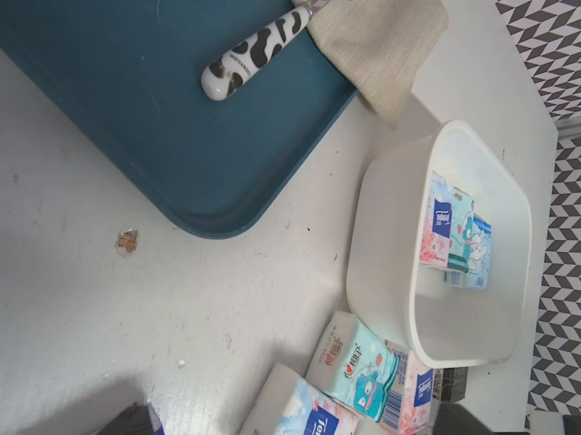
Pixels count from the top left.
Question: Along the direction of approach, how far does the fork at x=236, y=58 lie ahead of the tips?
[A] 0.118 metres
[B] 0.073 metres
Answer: A

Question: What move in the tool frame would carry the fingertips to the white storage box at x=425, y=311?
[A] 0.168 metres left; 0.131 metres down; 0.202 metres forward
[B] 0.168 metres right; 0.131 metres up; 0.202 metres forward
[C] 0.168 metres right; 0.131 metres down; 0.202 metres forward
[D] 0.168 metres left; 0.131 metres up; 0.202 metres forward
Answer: C

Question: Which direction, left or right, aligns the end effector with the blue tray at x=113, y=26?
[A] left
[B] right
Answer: A

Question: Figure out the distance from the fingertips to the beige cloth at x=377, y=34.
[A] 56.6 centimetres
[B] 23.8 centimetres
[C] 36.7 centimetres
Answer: B

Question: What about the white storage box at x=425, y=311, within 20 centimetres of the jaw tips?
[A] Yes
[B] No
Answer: B

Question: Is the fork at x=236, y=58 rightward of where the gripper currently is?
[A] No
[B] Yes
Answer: A

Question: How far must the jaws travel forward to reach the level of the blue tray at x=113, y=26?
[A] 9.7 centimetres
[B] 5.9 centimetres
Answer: A

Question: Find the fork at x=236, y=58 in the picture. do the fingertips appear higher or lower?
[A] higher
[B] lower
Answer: B

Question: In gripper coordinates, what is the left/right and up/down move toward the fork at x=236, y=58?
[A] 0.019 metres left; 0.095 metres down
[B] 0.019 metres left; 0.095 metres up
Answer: B

